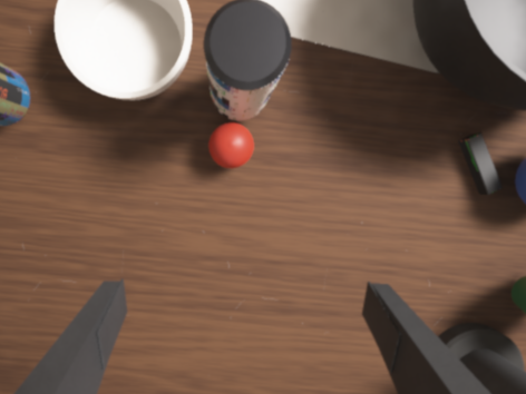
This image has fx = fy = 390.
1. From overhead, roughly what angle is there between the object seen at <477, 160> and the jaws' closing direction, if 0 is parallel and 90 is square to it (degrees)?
64°
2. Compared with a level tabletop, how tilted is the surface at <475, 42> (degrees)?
89°
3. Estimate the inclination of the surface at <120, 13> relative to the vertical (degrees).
90°
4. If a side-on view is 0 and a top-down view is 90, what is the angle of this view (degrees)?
84°
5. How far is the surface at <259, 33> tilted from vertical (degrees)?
90°
